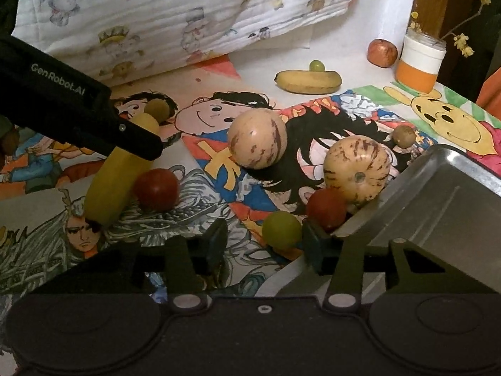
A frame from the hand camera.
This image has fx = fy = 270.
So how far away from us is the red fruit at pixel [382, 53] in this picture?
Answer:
473 millimetres
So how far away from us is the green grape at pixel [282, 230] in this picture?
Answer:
162 millimetres
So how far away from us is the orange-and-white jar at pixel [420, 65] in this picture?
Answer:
390 millimetres
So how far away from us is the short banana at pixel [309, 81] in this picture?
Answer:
339 millimetres
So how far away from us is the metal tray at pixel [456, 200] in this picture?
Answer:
211 millimetres
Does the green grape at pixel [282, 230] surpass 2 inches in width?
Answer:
No
